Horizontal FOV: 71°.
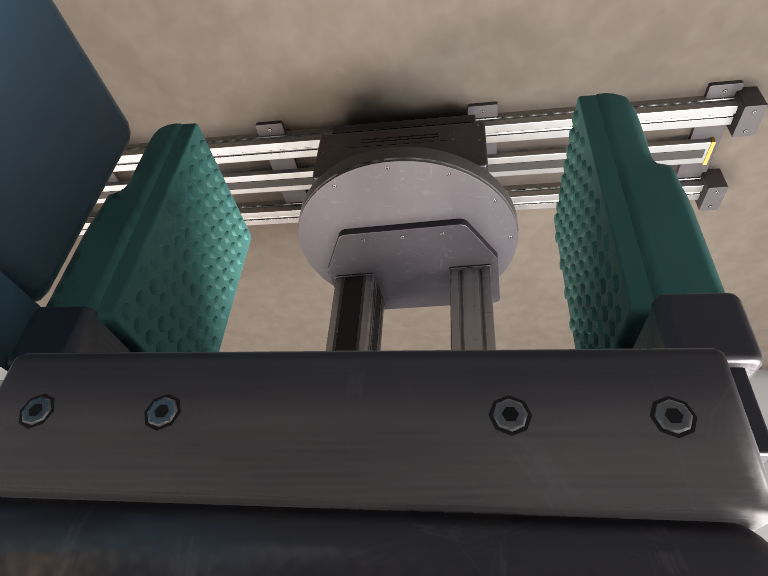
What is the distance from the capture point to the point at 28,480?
0.214ft

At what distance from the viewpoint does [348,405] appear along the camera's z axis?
66mm

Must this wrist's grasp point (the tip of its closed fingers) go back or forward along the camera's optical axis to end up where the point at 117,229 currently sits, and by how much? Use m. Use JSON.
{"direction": "back", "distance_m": 0.029}

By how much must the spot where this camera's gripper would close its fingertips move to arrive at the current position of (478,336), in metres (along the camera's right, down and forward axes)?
(0.172, 0.116, 0.860)

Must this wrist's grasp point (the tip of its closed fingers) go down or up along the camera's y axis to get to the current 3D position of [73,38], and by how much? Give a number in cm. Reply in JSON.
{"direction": "up", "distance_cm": 2.0}

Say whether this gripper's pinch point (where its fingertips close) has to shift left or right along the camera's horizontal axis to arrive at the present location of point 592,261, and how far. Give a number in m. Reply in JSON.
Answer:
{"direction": "right", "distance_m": 0.037}

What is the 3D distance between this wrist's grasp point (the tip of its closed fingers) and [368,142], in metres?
0.94

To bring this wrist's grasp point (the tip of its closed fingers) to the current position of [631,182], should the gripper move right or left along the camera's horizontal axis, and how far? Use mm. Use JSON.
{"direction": "right", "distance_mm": 40}

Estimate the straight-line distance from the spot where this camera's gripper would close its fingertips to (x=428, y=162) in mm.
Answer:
800

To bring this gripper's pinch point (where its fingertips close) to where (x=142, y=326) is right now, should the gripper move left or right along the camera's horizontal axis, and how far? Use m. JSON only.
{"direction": "left", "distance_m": 0.044}

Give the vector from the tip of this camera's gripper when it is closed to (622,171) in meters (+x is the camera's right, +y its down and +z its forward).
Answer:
(0.040, 0.007, -0.036)

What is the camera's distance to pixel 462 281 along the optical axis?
1076 millimetres

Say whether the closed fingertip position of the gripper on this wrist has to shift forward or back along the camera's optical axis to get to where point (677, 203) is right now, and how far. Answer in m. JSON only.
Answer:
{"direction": "back", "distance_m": 0.042}

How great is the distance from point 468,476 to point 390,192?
0.92 meters

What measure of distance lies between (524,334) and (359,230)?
3.011ft

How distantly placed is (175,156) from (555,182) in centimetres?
121.8

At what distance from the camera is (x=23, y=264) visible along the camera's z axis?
8.8cm

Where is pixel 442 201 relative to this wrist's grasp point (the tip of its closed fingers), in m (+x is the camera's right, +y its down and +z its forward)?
(0.104, -0.129, 0.843)

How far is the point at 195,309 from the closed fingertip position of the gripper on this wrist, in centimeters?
5.4

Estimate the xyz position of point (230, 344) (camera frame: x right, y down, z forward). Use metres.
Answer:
(-0.550, 0.203, 1.932)
